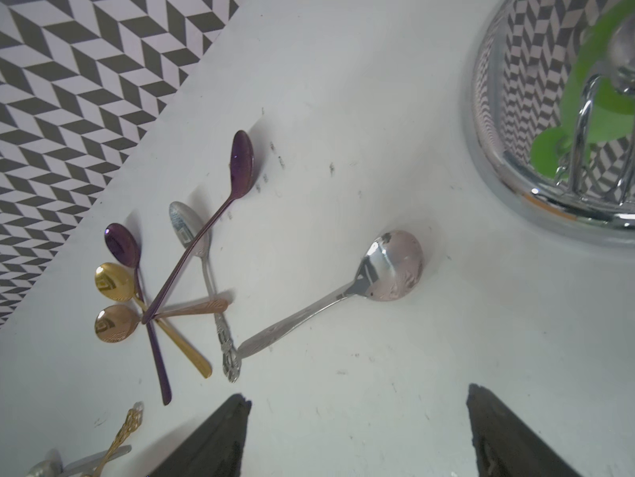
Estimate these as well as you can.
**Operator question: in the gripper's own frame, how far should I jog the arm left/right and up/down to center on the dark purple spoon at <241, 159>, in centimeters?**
The in-plane displacement from the gripper axis to the dark purple spoon at <241, 159> amounts to 9.0cm to the left and 4.7cm up.

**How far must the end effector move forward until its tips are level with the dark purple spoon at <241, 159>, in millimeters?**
The dark purple spoon at <241, 159>: 182mm.

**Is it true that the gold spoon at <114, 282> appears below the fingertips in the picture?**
No.

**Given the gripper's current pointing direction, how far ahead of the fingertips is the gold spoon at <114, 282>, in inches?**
I'd say 7.5in.

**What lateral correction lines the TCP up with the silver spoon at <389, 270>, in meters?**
Roughly 0.027m to the right for the silver spoon at <389, 270>.

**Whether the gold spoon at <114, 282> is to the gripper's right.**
no

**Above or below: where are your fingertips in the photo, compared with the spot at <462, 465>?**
The fingertips appear above the spot at <462, 465> in the photo.

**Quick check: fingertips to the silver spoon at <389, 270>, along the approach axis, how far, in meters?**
Estimated 0.079m.

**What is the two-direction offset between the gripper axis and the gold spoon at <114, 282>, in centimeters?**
Aligning the claw with the gold spoon at <114, 282> in the gripper's own frame takes 25.8cm to the left and 8.0cm down.

